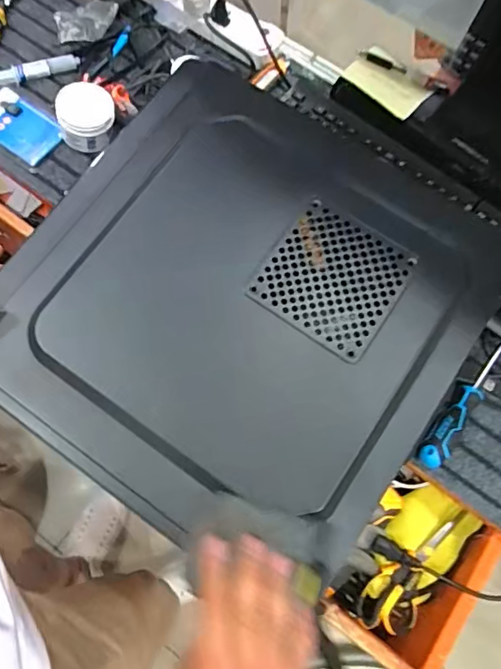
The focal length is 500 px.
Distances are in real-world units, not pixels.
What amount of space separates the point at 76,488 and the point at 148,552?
24.2 cm

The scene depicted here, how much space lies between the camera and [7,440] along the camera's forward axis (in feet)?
4.231

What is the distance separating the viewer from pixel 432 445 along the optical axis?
596 mm

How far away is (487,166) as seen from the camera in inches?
26.61

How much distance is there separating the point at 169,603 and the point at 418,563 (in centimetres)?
36.2

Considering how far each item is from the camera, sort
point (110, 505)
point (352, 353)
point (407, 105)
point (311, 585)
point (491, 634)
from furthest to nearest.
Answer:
point (491, 634), point (110, 505), point (407, 105), point (352, 353), point (311, 585)

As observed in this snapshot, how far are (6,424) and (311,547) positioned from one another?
1.151 m

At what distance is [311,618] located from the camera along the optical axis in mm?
388

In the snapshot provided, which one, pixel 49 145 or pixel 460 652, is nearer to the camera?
pixel 49 145

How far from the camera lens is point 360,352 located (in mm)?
447

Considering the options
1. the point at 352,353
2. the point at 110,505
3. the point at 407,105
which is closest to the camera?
the point at 352,353

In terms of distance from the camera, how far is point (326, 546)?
1.297ft

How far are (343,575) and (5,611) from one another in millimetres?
397

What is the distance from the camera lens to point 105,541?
1181mm

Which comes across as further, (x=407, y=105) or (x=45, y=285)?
(x=407, y=105)

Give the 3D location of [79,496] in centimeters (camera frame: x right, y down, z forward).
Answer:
(-42.6, 40.3, 121.6)

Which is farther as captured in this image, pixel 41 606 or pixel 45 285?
pixel 41 606

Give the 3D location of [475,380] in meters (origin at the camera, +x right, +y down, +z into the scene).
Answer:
(0.287, 0.059, 0.649)

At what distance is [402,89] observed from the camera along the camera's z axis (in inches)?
28.21

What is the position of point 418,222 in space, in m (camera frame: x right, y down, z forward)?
(0.167, -0.112, 0.507)

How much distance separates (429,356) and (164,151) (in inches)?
12.89

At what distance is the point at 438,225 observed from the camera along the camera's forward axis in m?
0.510

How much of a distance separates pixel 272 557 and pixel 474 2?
2.287 feet
